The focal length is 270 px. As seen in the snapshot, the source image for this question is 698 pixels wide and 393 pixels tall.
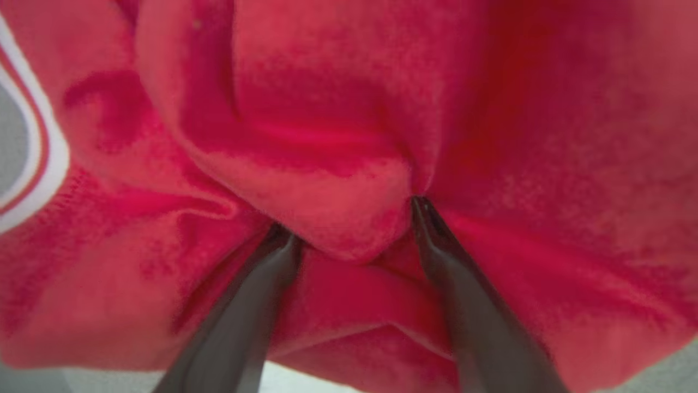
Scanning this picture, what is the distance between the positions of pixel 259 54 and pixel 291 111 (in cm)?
1.8

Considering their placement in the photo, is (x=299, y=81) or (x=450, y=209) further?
(x=450, y=209)

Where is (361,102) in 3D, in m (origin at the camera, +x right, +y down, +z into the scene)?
(0.004, -0.026, 0.082)

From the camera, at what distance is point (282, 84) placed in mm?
77

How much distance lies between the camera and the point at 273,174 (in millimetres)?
80

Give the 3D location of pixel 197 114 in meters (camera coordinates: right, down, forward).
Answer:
(-0.044, -0.022, 0.077)

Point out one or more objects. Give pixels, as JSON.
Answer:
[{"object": "garment", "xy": [327, 108]}]

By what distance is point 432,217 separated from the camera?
9.2 centimetres

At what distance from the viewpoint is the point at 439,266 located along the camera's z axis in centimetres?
7.8

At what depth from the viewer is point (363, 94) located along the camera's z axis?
0.263 ft

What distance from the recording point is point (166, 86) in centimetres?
7.3

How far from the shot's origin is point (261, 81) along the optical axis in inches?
3.02

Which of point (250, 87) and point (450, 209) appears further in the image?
point (450, 209)

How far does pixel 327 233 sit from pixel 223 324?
4.0cm

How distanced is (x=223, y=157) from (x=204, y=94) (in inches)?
0.75

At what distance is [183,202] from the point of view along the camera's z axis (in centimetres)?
9.2
